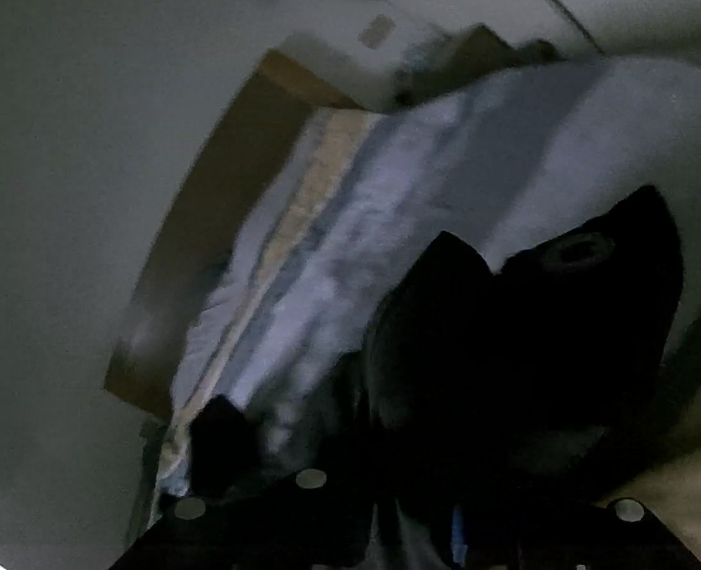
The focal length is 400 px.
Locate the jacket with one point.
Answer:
[528,338]

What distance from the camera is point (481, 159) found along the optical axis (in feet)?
1.23

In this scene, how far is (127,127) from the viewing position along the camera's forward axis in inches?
58.16

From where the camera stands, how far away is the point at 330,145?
1228 mm

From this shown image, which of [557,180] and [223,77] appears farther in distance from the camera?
[223,77]

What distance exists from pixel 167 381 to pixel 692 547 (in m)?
2.09

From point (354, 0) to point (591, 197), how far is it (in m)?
1.74

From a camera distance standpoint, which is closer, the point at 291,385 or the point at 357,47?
the point at 291,385

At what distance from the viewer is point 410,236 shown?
429 millimetres

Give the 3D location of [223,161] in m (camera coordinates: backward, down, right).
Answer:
(-1.565, -0.519, -0.549)

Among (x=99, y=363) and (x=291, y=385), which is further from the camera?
(x=99, y=363)

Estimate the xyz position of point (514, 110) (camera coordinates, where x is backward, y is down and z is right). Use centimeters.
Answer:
(-37.0, -19.2, 17.1)

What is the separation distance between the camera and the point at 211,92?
4.899ft

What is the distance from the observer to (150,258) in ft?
5.41

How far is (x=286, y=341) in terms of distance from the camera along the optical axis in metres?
0.68

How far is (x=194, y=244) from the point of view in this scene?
1653mm

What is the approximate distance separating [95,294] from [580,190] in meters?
2.03

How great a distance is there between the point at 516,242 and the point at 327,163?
1057 millimetres
